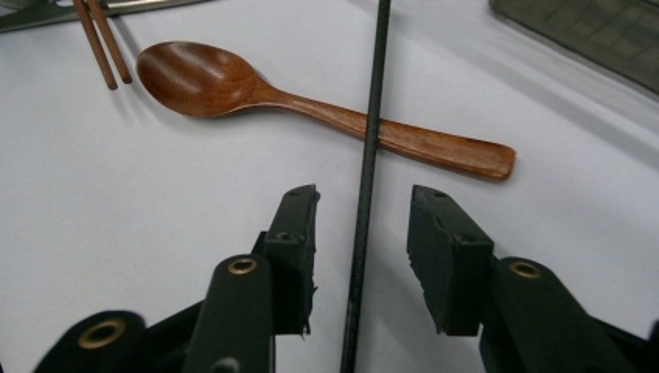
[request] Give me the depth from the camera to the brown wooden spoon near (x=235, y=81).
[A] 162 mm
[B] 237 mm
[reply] [A] 162 mm
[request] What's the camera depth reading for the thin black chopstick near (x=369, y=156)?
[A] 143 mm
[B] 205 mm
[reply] [A] 143 mm
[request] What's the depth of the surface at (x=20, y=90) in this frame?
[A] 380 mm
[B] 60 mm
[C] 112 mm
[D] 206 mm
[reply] [D] 206 mm
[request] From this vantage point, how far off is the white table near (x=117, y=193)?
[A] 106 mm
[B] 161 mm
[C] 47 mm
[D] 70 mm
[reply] [B] 161 mm
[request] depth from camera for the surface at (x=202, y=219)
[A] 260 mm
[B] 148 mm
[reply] [B] 148 mm
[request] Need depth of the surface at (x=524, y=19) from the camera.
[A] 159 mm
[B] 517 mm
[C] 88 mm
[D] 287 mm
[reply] [A] 159 mm
